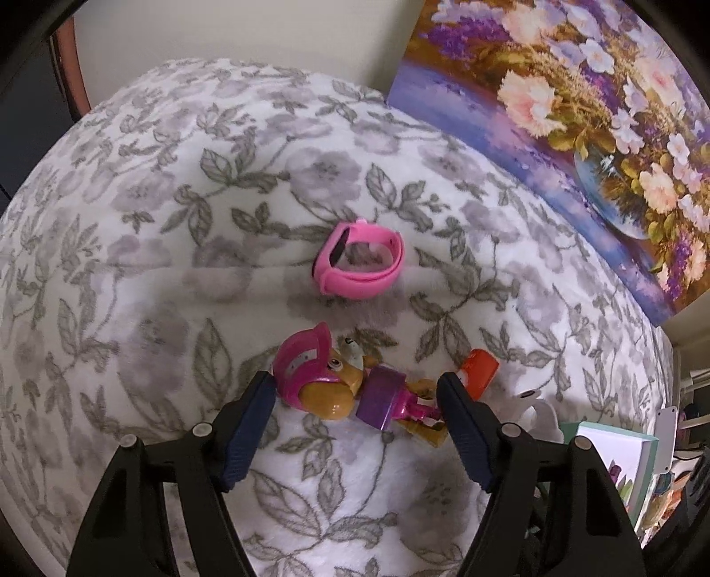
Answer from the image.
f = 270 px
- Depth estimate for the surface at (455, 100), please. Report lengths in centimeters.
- about 22.8 cm
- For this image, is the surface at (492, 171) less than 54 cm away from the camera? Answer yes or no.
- yes
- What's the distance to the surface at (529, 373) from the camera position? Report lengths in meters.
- about 0.179 m
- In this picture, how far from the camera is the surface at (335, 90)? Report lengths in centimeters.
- about 26.0 cm
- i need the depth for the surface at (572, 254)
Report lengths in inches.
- about 9.4 in
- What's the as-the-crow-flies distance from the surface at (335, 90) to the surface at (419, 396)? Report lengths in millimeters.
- about 343 mm
